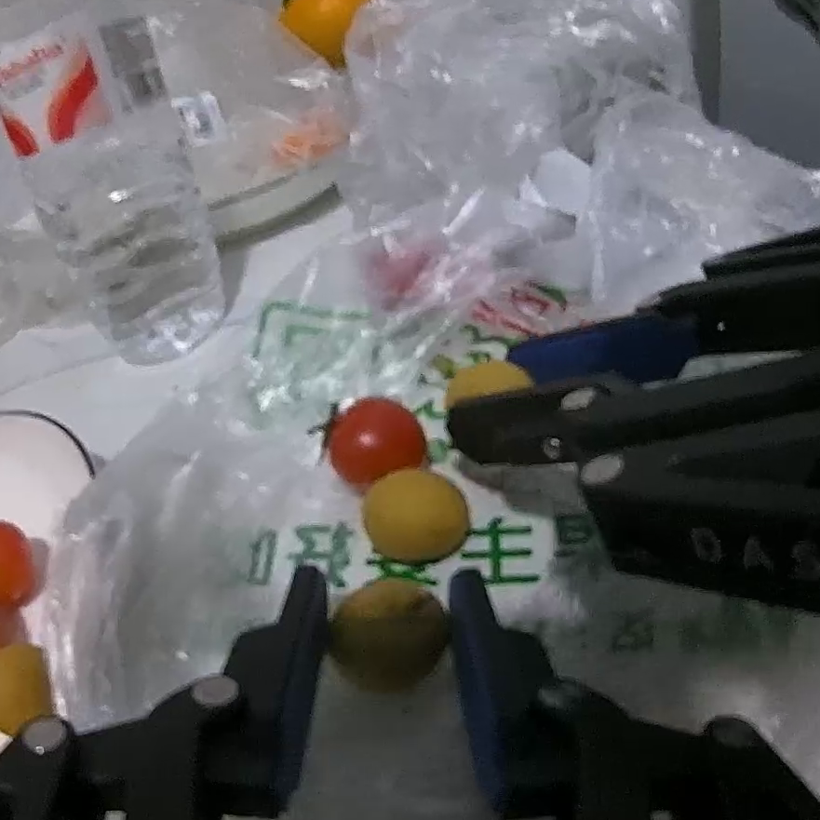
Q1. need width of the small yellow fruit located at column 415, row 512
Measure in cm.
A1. 3 centimetres

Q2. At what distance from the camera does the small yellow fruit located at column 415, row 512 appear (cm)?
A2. 14 centimetres

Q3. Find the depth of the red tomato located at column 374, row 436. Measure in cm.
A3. 16 centimetres

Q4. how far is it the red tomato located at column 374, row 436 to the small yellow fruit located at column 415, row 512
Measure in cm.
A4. 3 centimetres

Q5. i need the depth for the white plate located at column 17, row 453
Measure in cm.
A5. 18 centimetres

